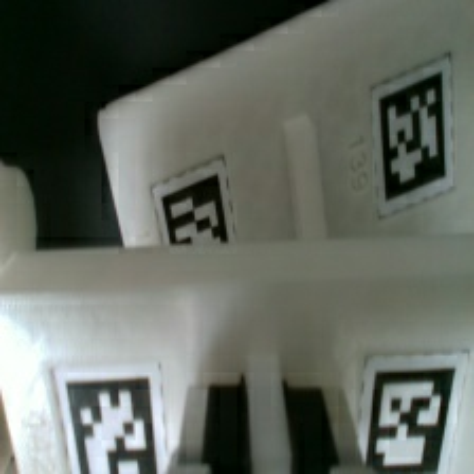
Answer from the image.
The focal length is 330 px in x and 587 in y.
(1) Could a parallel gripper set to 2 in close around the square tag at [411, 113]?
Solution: yes
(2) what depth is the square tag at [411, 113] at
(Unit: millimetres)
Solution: 107
